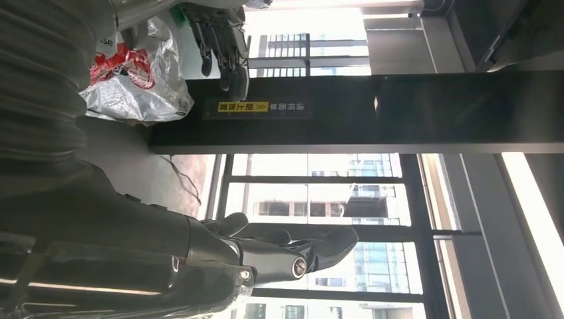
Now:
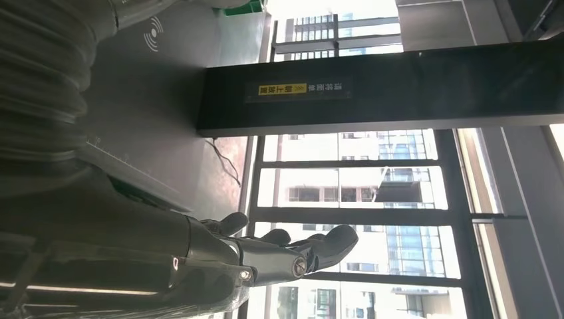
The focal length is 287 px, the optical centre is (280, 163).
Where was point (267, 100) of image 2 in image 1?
[227, 117]
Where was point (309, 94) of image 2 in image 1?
[271, 113]
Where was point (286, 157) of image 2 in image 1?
[255, 172]
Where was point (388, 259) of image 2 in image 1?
[355, 274]
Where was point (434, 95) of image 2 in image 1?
[395, 120]
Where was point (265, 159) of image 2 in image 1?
[233, 174]
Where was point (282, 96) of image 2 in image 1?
[242, 114]
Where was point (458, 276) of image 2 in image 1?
[420, 291]
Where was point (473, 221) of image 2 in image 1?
[434, 237]
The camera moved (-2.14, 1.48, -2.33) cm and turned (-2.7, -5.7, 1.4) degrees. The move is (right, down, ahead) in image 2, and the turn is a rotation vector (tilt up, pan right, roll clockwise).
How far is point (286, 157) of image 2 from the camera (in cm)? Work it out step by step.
In image 1: (255, 172)
Lens distortion: small
Without the rotation = (255, 172) rotated by (2.7, 5.7, -1.4) degrees = (284, 159)
Parallax in x = 284 - 286 = -2 px, too small to triangulate
Depth by eye ≈ 389.5 cm
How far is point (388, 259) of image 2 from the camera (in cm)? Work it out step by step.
In image 1: (355, 274)
Lens distortion: small
Without the rotation = (355, 274) rotated by (2.7, 5.7, -1.4) degrees = (387, 260)
Parallax in x = 387 - 388 = -1 px, too small to triangulate
Depth by eye ≈ 300.8 cm
